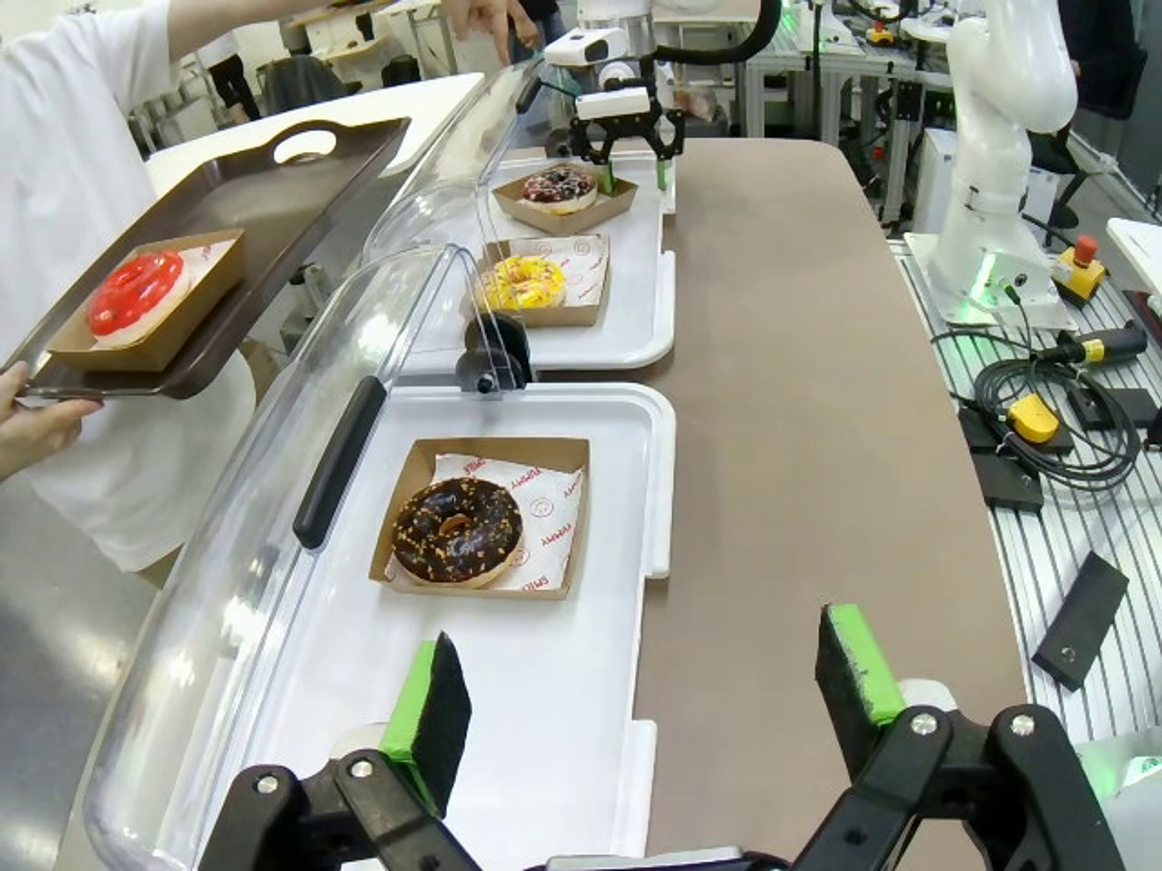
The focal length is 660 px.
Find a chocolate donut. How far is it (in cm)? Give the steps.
Location: (458, 530)
Edge pixels: (395, 525), (520, 537)
Size in the image = sqrt((520 - 395)**2 + (537 - 525)**2) = 126 px
Physical size ~ 9.0 cm
Distance = focal length * physical size / size in the image = 660 * 9.0 / 126 = 47.1 cm
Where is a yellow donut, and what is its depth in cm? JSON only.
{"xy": [521, 282], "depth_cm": 65.4}
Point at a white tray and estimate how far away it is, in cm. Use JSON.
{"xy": [554, 779], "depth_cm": 35.3}
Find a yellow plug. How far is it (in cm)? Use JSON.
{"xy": [1030, 416], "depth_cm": 63.3}
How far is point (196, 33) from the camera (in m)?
0.516
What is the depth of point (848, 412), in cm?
52.7
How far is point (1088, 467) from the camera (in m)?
0.576
